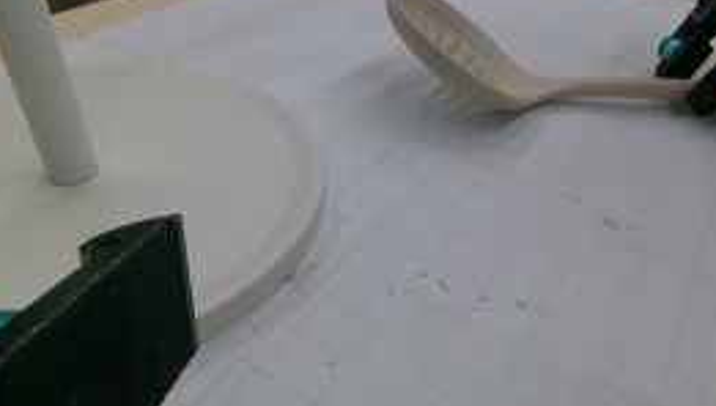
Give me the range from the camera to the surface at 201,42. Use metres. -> 0.402
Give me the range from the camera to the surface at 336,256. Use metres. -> 0.239
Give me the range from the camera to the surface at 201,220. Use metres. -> 0.234
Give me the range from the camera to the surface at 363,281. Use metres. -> 0.228
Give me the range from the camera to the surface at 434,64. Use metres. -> 0.314
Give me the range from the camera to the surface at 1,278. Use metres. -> 0.202
